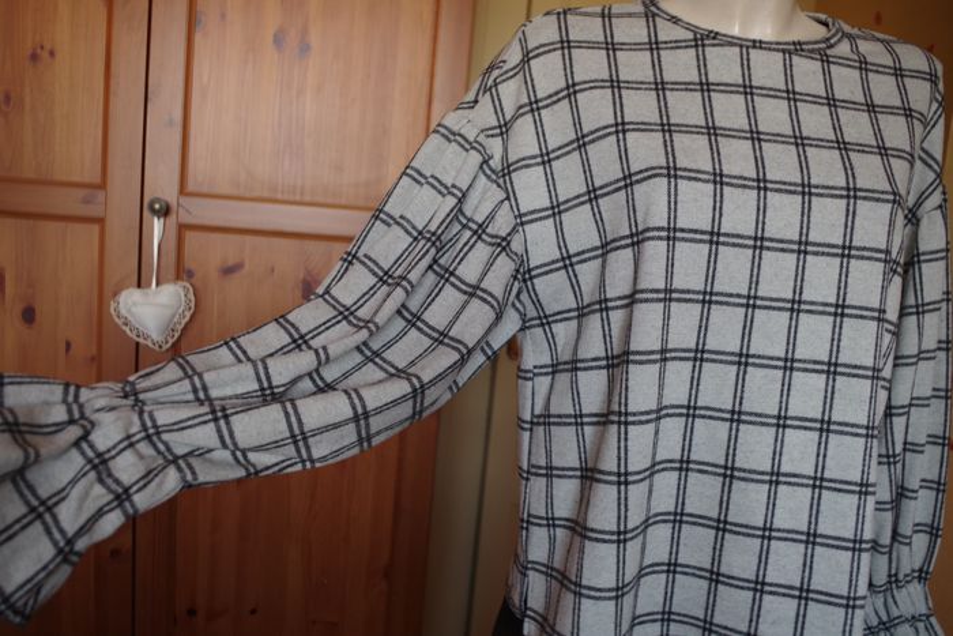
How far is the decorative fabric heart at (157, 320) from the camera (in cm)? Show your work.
Edge pixels: (109, 309), (195, 309)
True span ≈ 12.4 cm
Apparent span = 195 − 109 = 86 px
Focal length ≈ 790 px
Distance from the camera = focal length × true span / apparent span = 790 × 12.4 / 86 = 113.9 cm
